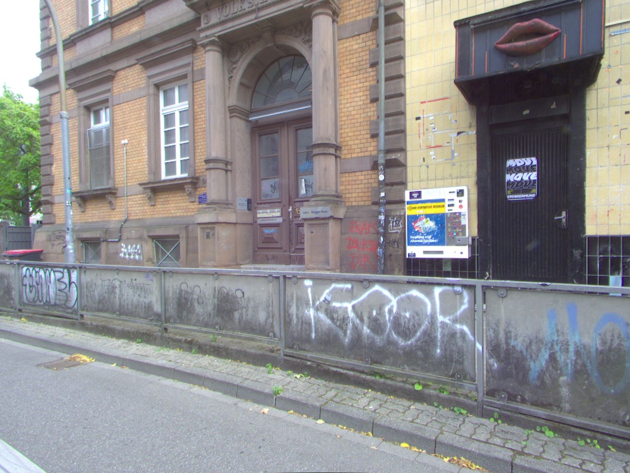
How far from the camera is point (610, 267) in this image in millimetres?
5047

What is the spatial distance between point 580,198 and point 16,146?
30.3 metres

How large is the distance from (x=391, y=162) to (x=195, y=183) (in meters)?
4.63

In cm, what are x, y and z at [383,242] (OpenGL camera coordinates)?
(114, -9, -640)

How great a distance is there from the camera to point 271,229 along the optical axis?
8555mm

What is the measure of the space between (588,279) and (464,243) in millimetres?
1692

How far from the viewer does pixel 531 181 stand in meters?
5.75

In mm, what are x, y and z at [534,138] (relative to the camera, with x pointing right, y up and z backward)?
(3290, 1417, -5765)

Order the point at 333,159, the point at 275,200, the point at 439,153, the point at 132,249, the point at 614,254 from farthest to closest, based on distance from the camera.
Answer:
the point at 132,249 > the point at 275,200 > the point at 333,159 > the point at 439,153 > the point at 614,254

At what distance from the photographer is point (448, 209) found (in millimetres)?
5718

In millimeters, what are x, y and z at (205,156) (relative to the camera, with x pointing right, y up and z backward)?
(-2484, 1743, -8859)

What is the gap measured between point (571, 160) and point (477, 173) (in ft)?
4.12

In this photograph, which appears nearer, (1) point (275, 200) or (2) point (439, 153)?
(2) point (439, 153)

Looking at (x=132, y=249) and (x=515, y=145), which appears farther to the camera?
(x=132, y=249)

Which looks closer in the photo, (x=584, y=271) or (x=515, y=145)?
(x=584, y=271)

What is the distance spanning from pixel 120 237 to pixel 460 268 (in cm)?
839

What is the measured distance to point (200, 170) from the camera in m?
8.97

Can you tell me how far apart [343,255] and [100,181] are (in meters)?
8.05

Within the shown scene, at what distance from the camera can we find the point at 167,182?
362 inches

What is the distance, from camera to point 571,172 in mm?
5481

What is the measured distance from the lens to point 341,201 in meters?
6.98

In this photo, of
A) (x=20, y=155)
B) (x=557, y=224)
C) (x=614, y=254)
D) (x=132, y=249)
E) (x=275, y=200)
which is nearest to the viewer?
(x=614, y=254)

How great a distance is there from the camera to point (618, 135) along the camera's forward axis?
510 centimetres
